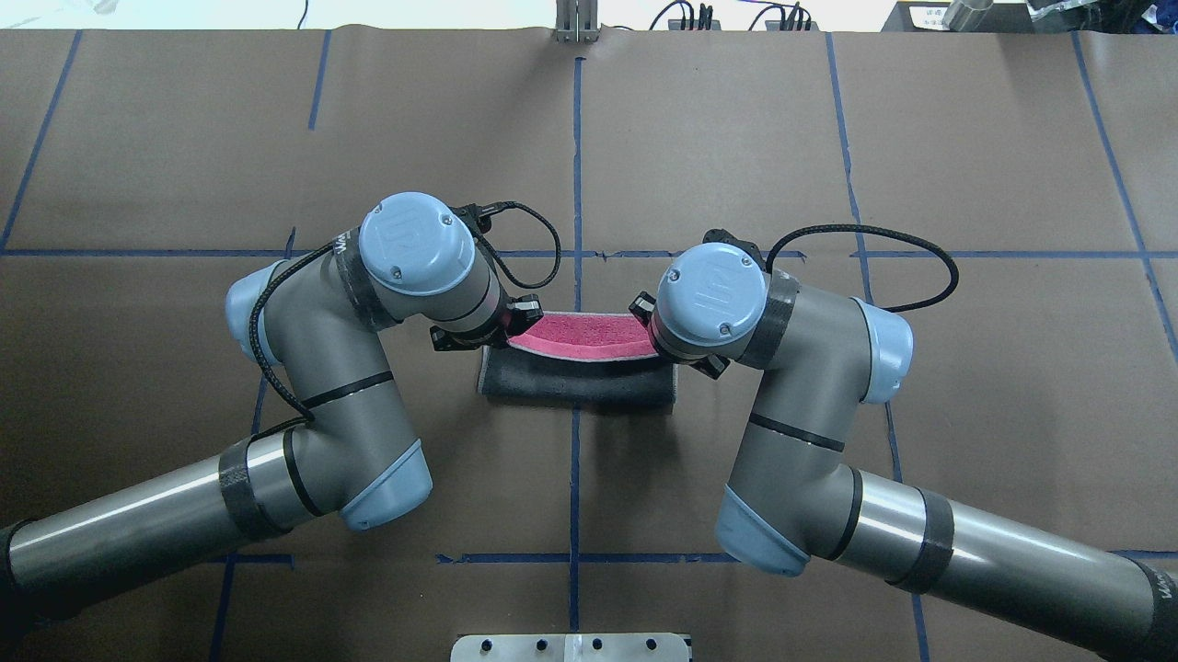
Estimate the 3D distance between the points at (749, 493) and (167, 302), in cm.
79.8
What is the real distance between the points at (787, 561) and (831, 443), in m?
0.094
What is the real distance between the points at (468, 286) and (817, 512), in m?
0.321
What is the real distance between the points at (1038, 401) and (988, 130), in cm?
42.6
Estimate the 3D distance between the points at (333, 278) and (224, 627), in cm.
49.7
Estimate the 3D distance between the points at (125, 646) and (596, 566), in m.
0.529
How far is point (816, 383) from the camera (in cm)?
48.3
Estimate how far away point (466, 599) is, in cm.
73.9
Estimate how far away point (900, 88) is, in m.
1.000
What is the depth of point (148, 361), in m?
0.832
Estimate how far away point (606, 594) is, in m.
0.742
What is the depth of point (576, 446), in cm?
79.8
